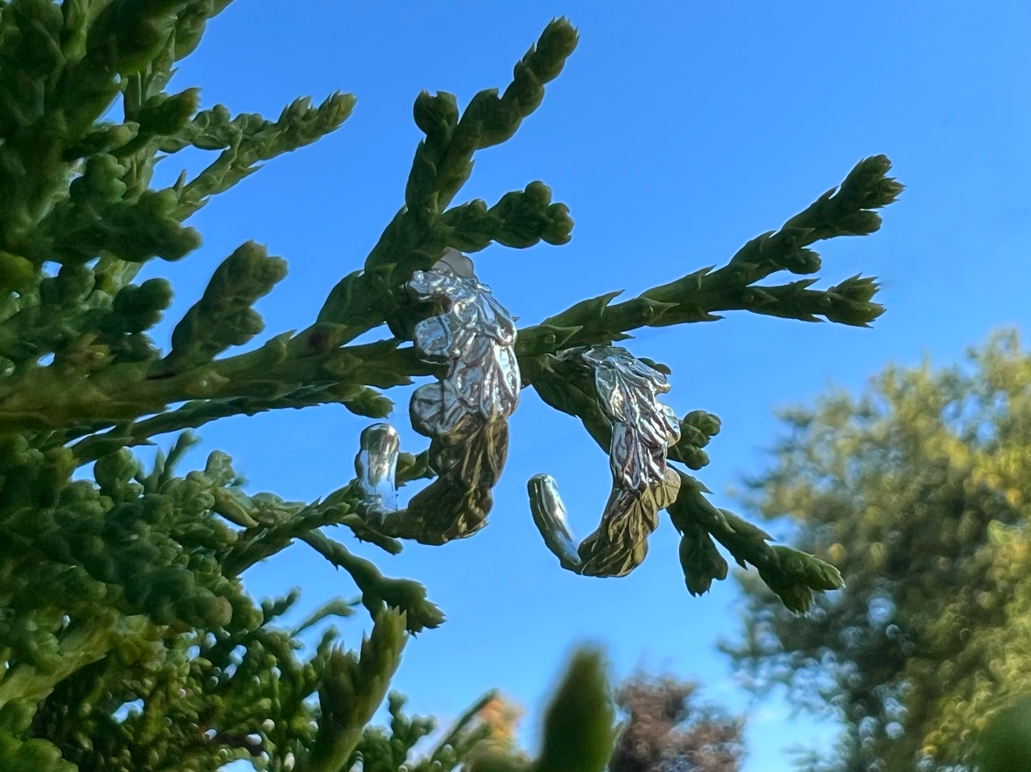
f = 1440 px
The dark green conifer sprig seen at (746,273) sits 7.6 cm from the camera.
